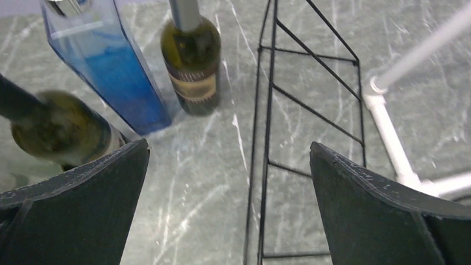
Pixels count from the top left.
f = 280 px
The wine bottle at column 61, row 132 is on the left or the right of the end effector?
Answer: Left, no doubt.
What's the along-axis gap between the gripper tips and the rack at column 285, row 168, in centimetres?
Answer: Roughly 15.2 cm.
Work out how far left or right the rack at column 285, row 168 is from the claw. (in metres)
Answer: Probably 0.083 m right.
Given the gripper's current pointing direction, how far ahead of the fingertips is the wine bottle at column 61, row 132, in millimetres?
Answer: Approximately 81 mm.
